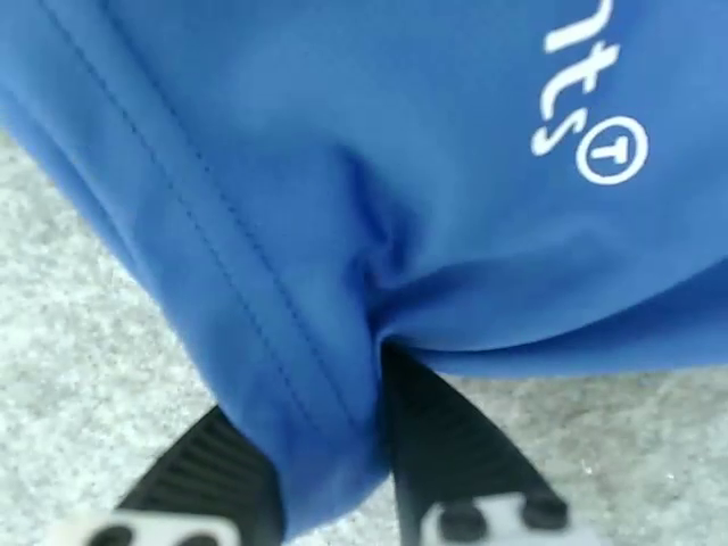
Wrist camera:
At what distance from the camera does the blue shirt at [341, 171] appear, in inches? 3.7 in or so.
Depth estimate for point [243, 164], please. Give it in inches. About 3.5 in from the camera.
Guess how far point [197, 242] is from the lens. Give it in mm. 87 mm.
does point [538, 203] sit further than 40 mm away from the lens yes
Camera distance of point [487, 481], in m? Approximately 0.084 m.
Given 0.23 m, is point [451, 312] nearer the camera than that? yes
